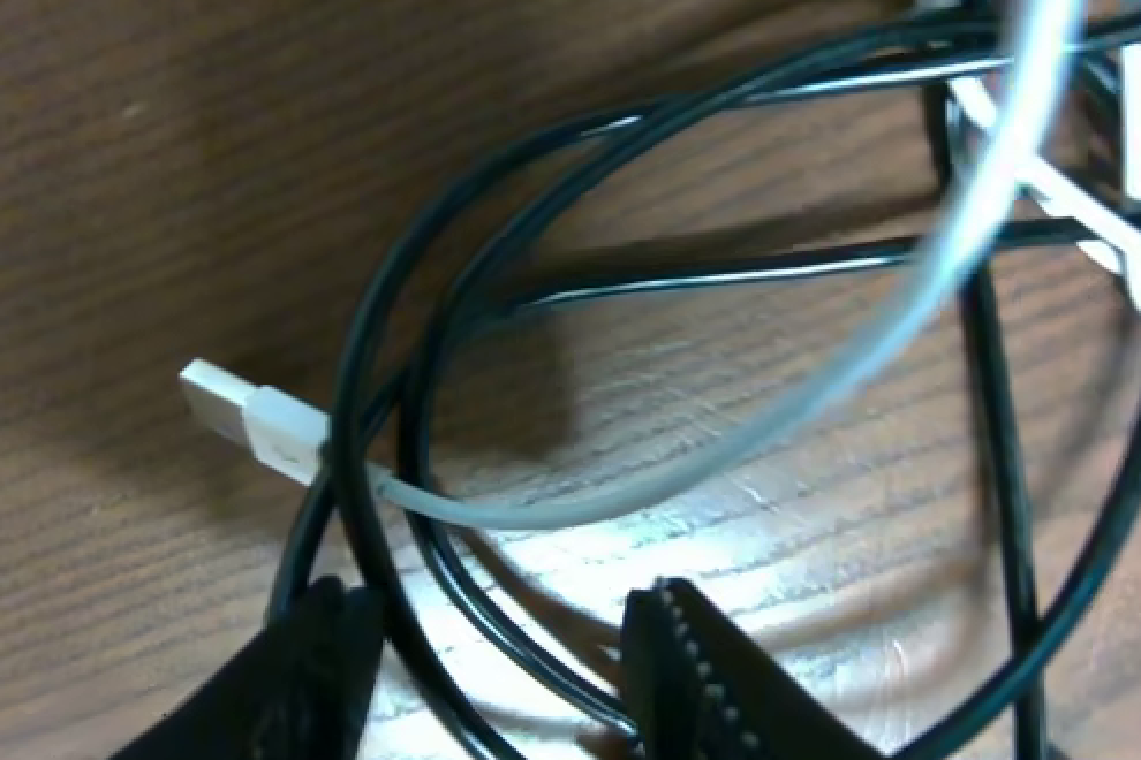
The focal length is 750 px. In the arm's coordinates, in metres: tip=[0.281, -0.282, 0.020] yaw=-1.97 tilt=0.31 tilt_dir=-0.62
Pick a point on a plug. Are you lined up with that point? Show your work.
Plug: pixel (252, 411)
Where the gripper would land: (485, 536)
Offset right in the image ≈ -0.035 m
Offset up in the image ≈ 0.022 m
Image right, in the arm's axes = (cos(yaw), sin(yaw)) = (cos(-1.97), sin(-1.97)) = (-0.389, -0.921)
Image up, in the arm's axes = (-sin(yaw), cos(yaw)) = (0.921, -0.389)
Move = offset right × image right + offset up × image up = -0.035 × (-0.389, -0.921) + 0.022 × (0.921, -0.389) = (0.034, 0.024) m
New position = tip + move = (0.281, -0.282) + (0.034, 0.024) = (0.315, -0.258) m
Distance to move = √(0.034² + 0.024²) = 0.042 m
Lined up (within 0.02 m)? 0.042 ≥ 0.02, so no
